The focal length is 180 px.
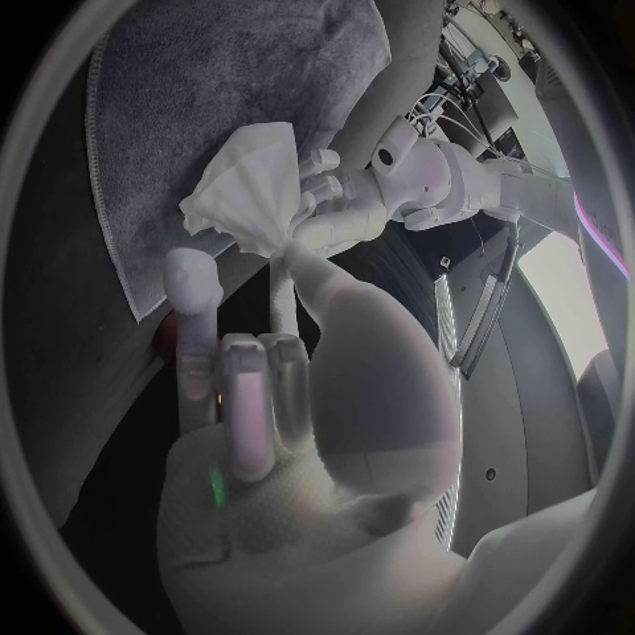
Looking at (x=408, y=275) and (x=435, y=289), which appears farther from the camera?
(x=435, y=289)

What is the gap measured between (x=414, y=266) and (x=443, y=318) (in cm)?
66.0

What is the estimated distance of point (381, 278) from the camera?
154.4 centimetres

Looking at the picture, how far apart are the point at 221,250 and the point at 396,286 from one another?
171.3 centimetres

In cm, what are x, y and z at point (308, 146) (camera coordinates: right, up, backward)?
(-0.5, 20.3, -21.6)

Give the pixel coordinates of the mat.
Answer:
(199, 78)

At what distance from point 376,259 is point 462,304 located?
1.294 m

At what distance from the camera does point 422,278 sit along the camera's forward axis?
2.117 metres

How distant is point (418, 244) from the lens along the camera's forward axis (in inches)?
87.81

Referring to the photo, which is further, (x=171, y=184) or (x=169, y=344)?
(x=169, y=344)

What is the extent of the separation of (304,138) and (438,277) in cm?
285.2

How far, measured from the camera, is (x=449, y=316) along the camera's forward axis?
1840 millimetres

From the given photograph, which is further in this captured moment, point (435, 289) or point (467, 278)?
point (435, 289)

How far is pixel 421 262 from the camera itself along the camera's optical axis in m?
2.286

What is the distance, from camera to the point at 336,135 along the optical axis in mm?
251

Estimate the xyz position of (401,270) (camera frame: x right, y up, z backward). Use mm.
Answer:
(1000, 423, -1827)

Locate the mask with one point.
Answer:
(252, 192)

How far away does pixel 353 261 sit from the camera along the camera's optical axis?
1.411 metres

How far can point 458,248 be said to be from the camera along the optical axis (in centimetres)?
202.0
